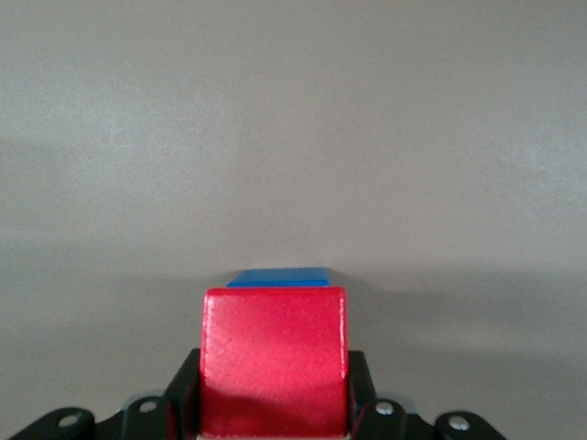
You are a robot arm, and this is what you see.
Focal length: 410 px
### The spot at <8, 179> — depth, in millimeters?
Roughly 250 mm.

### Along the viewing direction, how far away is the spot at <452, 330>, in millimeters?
The spot at <452, 330> sits about 234 mm away.

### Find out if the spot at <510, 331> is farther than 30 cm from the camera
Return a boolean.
false

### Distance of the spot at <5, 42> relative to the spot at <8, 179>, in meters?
Around 0.081 m.

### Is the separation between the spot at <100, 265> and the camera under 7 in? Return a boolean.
false

